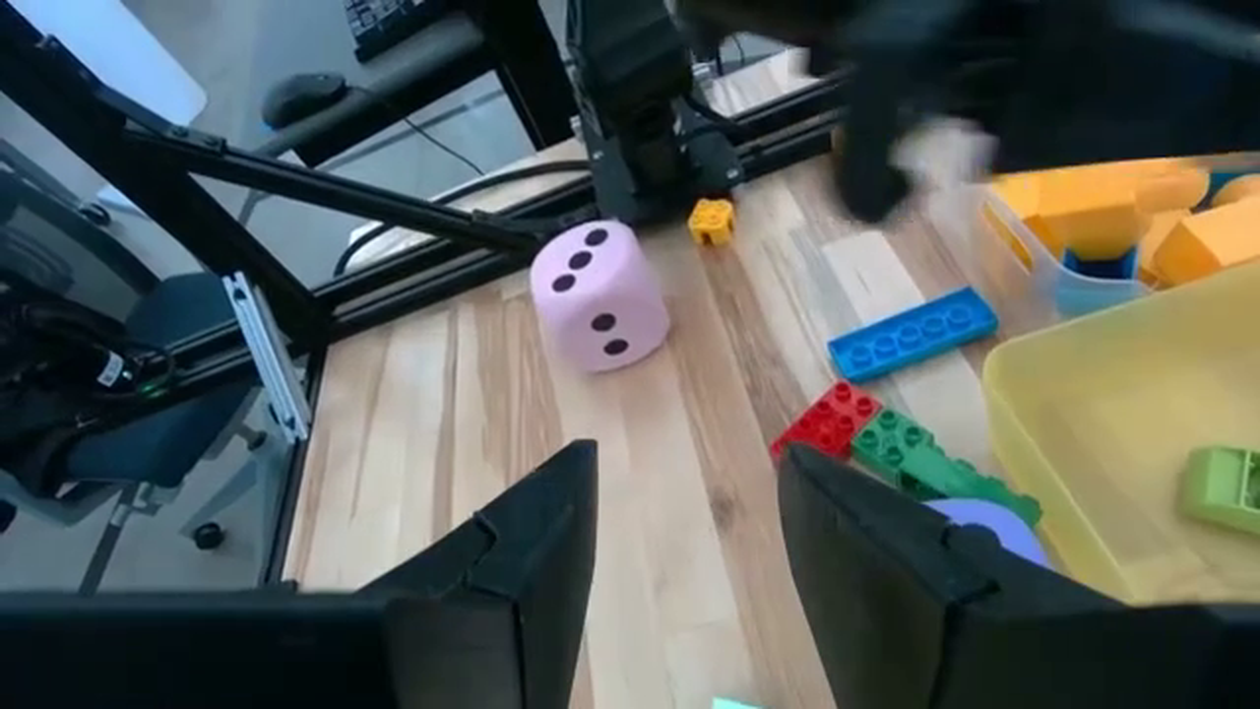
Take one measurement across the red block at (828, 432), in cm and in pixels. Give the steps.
Actual size ≈ 3.4 cm
Opposite edges: (807, 412), (849, 453)
Size in pixels = √((849 - 807)² + (453 - 412)²) = 59 px
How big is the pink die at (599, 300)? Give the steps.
Actual size ≈ 10.4 cm
Opposite edges: (565, 232), (630, 362)
Size in pixels = √((630 - 565)² + (362 - 232)²) = 145 px
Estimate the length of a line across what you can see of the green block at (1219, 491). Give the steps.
Actual size ≈ 3.5 cm
Opposite edges: (1219, 448), (1219, 522)
Size in pixels = 522 - 448 = 74 px
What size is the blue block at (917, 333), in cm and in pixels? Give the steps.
Actual size ≈ 9.7 cm
Opposite edges: (837, 365), (987, 307)
Size in pixels = √((987 - 837)² + (365 - 307)²) = 161 px
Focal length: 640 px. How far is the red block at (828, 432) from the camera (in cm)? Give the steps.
Distance from the camera = focal length × actual size / size in pixels = 640 × 3.4 / 59 = 36.9 cm
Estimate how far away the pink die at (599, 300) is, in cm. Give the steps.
Distance from the camera = focal length × actual size / size in pixels = 640 × 10.4 / 145 = 45.9 cm
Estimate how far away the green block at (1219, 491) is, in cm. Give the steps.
Distance from the camera = focal length × actual size / size in pixels = 640 × 3.5 / 74 = 30.3 cm
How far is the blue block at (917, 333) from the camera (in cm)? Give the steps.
Distance from the camera = focal length × actual size / size in pixels = 640 × 9.7 / 161 = 38.6 cm
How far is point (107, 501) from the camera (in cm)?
120.1
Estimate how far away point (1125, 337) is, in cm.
31.9
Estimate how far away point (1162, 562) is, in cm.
29.5
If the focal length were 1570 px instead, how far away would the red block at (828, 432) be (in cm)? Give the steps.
Distance from the camera = focal length × actual size / size in pixels = 1570 × 3.4 / 59 = 90.5 cm
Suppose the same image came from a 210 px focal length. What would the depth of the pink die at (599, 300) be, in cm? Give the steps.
Distance from the camera = focal length × actual size / size in pixels = 210 × 10.4 / 145 = 15.1 cm
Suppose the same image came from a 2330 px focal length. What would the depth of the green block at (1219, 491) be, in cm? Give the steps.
Distance from the camera = focal length × actual size / size in pixels = 2330 × 3.5 / 74 = 110.2 cm
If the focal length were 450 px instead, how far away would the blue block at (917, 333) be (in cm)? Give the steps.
Distance from the camera = focal length × actual size / size in pixels = 450 × 9.7 / 161 = 27.1 cm
